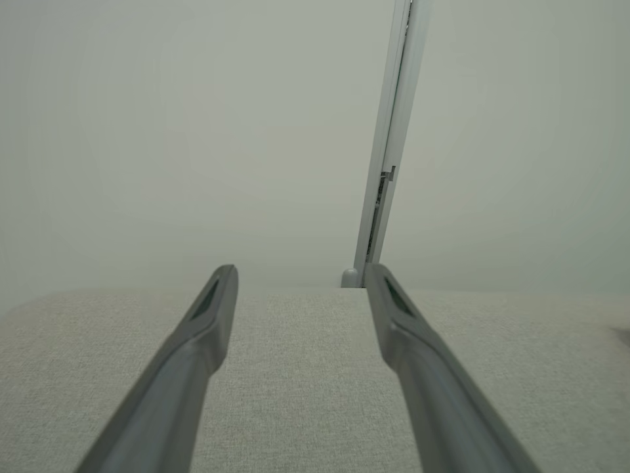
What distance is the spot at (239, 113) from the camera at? That's 66.7 cm.
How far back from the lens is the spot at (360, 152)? Depth: 72.3 cm.
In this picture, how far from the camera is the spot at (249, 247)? Looks like 77.3 cm.
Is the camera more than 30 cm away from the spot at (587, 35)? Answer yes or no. Yes.
